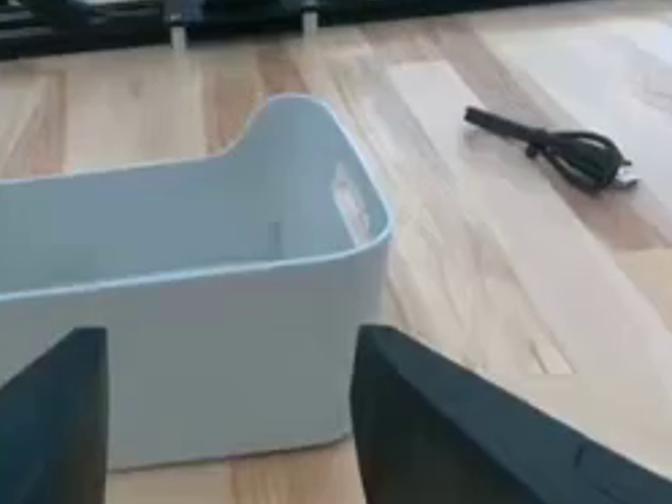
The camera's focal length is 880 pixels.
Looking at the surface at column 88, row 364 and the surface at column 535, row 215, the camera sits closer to the surface at column 88, row 364.
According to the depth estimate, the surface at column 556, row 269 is 16.3 inches from the camera.
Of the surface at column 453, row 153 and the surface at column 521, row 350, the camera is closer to the surface at column 521, row 350.
